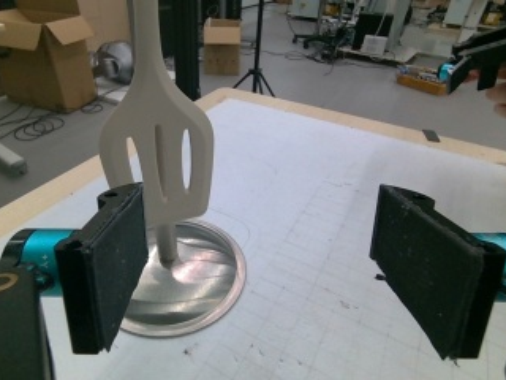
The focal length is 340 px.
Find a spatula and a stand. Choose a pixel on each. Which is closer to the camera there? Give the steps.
Spatula: at (157, 116), depth ≈ 23.6 cm
Stand: at (255, 72), depth ≈ 180.3 cm
Comparison: 23.6 < 180.3
Closer to the camera: spatula
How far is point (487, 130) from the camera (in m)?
2.172
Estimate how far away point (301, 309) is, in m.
0.305
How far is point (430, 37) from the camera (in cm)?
361.1
